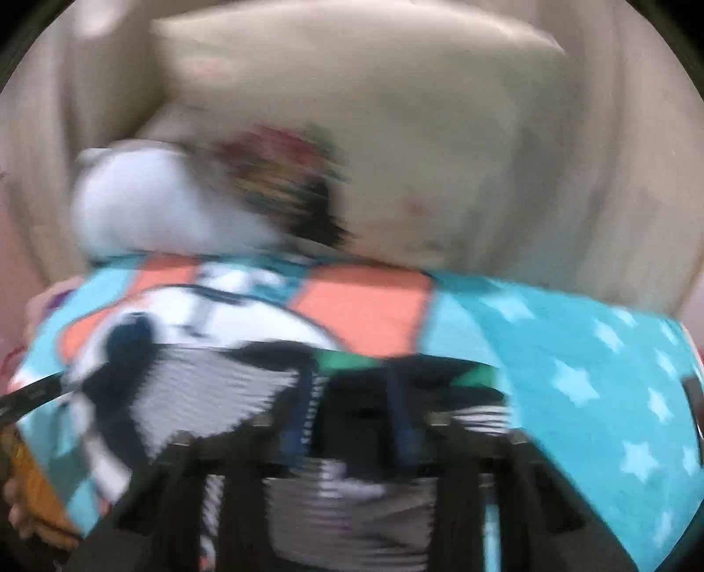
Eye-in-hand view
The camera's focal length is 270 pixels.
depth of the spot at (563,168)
Maybe 20.0 centimetres.
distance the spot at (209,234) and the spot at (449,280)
Straight line: 31.1 centimetres.
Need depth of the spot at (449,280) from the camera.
Looks like 30.2 centimetres.
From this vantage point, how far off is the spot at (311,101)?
I'd estimate 16.8 centimetres.
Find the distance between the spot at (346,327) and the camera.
It's 25.1 centimetres away.
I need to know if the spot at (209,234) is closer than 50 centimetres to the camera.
yes
